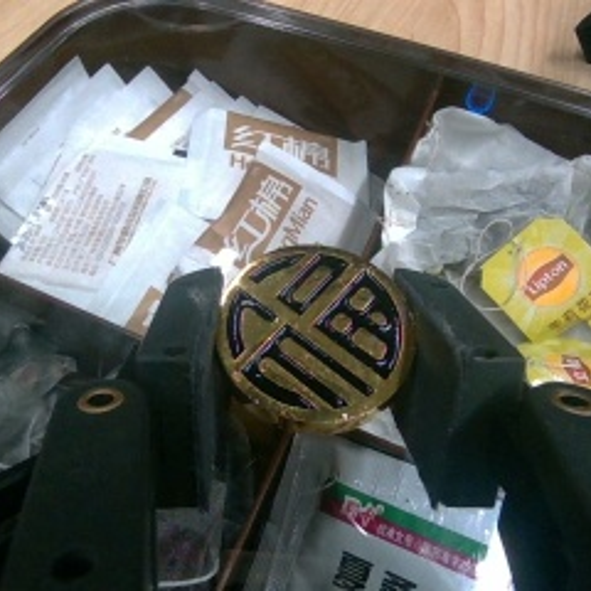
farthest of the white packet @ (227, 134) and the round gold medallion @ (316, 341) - The white packet.
